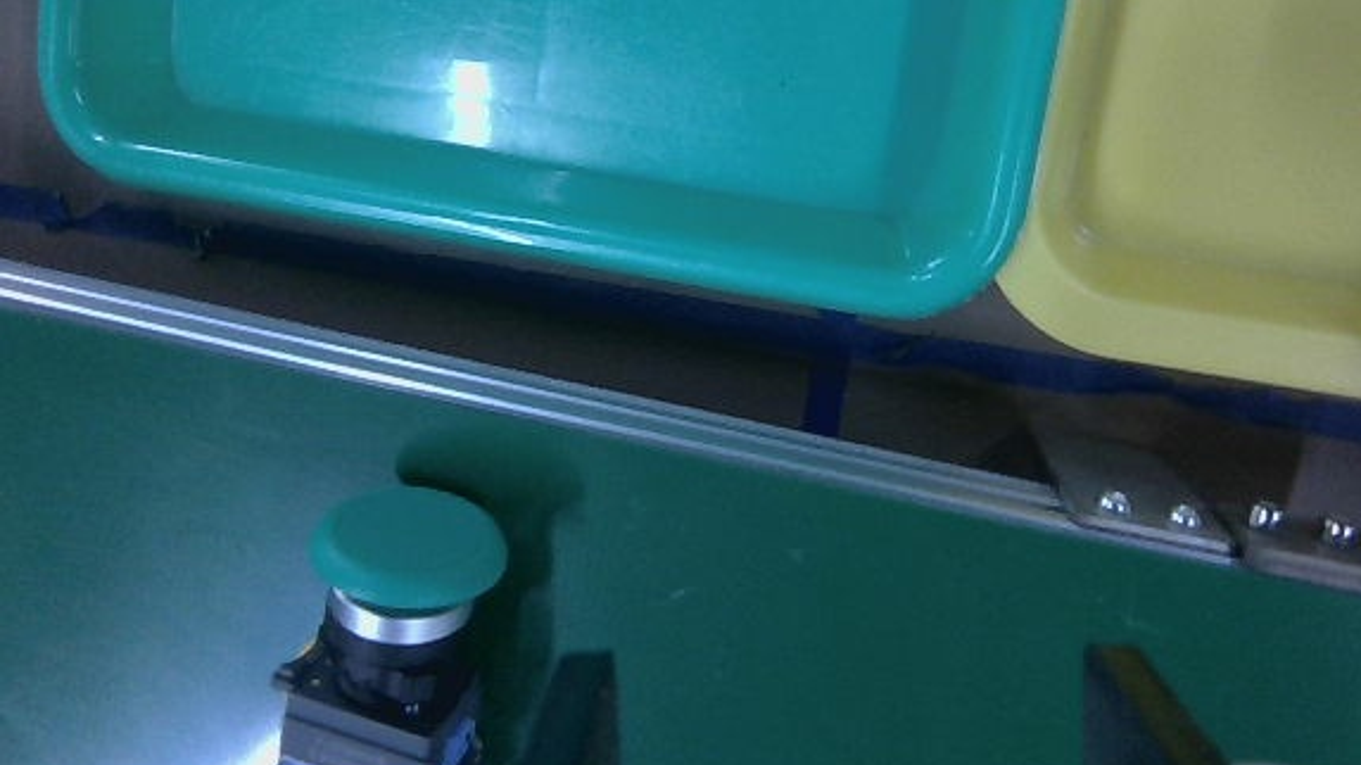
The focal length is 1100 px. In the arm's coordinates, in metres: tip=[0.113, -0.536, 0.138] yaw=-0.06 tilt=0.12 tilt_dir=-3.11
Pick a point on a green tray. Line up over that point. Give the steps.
Green tray: pixel (690, 5)
Going straight down, the gripper lands at: (862, 538)
Error right in the picture ≈ -0.044 m
Error up in the picture ≈ 0.118 m
Picture right, in the arm's axes = (cos(yaw), sin(yaw)) = (cos(-0.06), sin(-0.06)) = (0.998, -0.060)
Picture up, in the arm's axes = (-sin(yaw), cos(yaw)) = (0.060, 0.998)
Move = error right × picture right + error up × picture up = -0.044 × (0.998, -0.060) + 0.118 × (0.060, 0.998) = (-0.037, 0.120) m
Goal = tip + move = (0.113, -0.536) + (-0.037, 0.120) = (0.076, -0.416) m
Length of the move = √((-0.037)² + 0.120²) = 0.126 m
Lined up already (within 0.02 m)? 0.126 ≥ 0.02, so no
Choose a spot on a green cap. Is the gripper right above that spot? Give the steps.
Green cap: pixel (404, 549)
Going straight down, the gripper lands at: (862, 538)
Error right in the picture ≈ -0.097 m
Error up in the picture ≈ -0.003 m
Picture right, in the arm's axes = (cos(yaw), sin(yaw)) = (cos(-0.06), sin(-0.06)) = (0.998, -0.060)
Picture up, in the arm's axes = (-sin(yaw), cos(yaw)) = (0.060, 0.998)
Move = error right × picture right + error up × picture up = -0.097 × (0.998, -0.060) + (-0.003) × (0.060, 0.998) = (-0.097, 0.003) m
Goal = tip + move = (0.113, -0.536) + (-0.097, 0.003) = (0.016, -0.533) m
Length of the move = √((-0.097)² + 0.003²) = 0.097 m
Lined up (within 0.02 m)? 0.097 ≥ 0.02, so no
